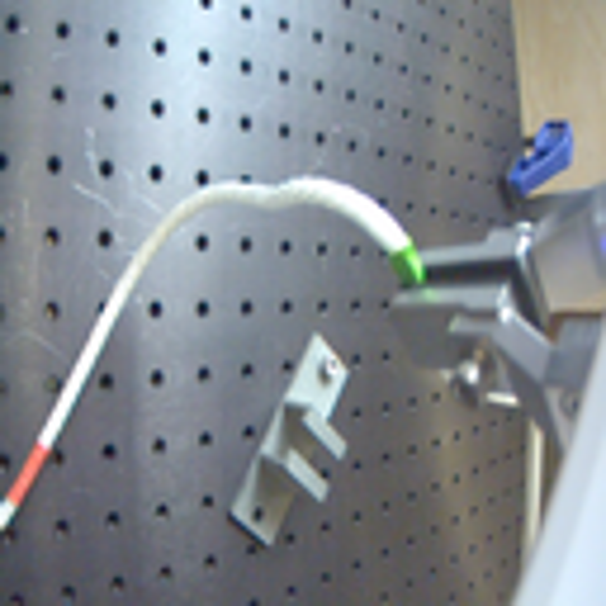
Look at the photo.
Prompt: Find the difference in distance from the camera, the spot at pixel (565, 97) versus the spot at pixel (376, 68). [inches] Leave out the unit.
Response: 23.8

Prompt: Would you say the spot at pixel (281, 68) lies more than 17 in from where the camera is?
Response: Nope

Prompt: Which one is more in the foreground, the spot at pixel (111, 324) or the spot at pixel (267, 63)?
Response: spot at pixel (111, 324)

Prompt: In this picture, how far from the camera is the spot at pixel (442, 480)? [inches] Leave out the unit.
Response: 13.8

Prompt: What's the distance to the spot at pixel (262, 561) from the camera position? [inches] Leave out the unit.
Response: 10.4

